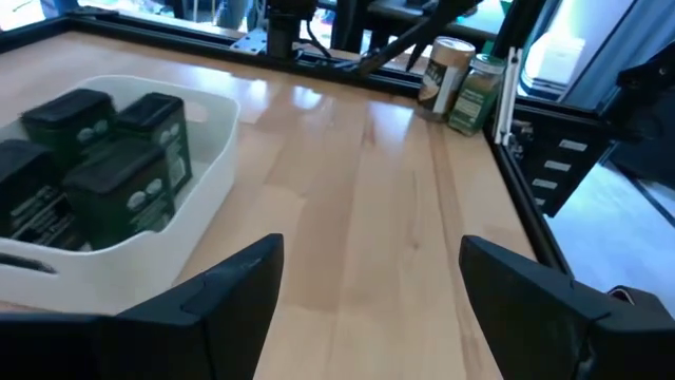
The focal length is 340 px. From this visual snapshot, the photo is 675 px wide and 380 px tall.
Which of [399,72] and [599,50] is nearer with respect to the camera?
[399,72]

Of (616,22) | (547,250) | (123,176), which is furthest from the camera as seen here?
(616,22)

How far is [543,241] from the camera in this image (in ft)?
1.145

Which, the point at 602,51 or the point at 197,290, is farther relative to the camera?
the point at 602,51

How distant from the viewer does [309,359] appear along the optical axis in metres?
0.224

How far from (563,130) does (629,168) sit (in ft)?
7.644

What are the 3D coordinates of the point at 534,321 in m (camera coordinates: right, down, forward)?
(0.040, 0.027, 0.071)

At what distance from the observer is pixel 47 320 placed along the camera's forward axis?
0.115ft

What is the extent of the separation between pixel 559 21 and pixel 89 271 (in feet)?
11.912

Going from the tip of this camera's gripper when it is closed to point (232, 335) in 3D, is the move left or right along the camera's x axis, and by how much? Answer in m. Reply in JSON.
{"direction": "left", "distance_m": 0.033}

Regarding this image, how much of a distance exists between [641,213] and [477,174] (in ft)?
6.949

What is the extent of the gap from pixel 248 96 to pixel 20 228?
0.342 metres

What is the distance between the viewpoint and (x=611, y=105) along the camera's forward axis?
58.0cm

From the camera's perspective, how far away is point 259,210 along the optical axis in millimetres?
323

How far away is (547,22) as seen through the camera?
2.937 meters

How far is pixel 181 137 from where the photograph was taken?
0.305 meters

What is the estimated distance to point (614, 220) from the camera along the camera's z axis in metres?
1.813

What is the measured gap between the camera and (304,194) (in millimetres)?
351

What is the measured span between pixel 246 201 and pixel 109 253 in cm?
15.6

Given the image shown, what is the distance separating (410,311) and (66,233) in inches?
10.08

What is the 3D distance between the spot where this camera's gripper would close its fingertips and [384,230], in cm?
22.2

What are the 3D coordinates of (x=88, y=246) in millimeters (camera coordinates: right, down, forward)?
(-191, 40, 256)

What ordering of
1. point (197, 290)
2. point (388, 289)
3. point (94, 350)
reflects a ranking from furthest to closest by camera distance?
point (388, 289) > point (197, 290) > point (94, 350)

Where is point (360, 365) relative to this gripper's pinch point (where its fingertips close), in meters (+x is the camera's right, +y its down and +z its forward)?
(0.003, 0.095, 0.117)

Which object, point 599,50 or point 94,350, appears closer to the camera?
point 94,350

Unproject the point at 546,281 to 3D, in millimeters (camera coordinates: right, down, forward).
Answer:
(45, 19, 74)

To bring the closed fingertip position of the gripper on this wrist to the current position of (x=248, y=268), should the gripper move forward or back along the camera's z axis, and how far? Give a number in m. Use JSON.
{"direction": "back", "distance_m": 0.030}
